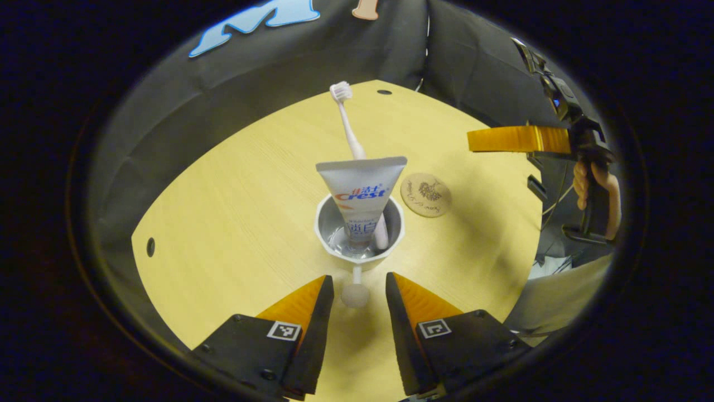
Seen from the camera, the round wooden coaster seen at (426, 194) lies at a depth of 252 mm.
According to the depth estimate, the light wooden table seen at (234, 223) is 225 mm from the camera.
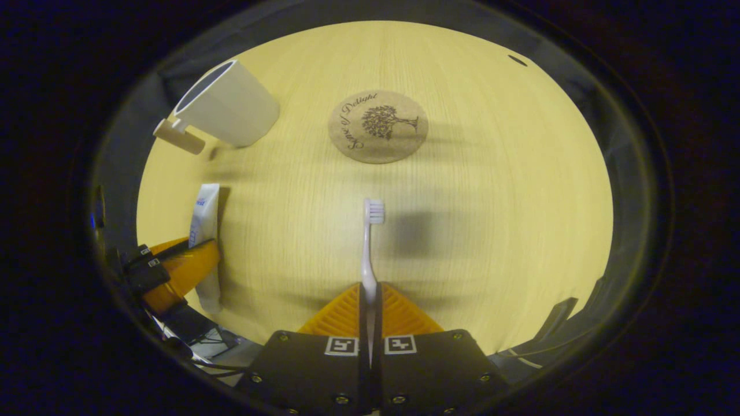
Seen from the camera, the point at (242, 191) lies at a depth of 165 mm.
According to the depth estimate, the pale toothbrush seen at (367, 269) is 149 mm from the camera.
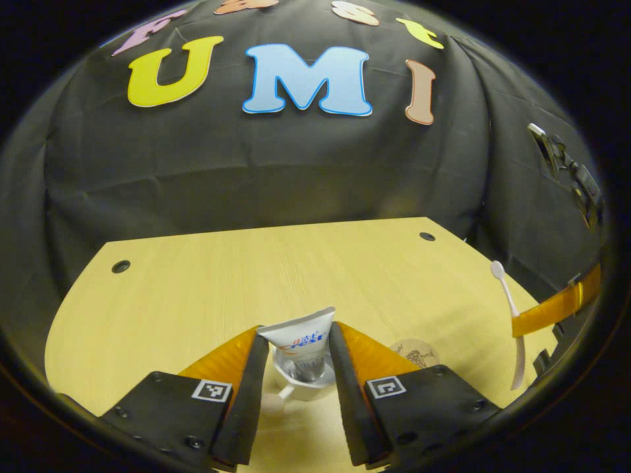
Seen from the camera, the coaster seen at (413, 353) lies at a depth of 271 mm.
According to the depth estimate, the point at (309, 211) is 658 mm from the camera.
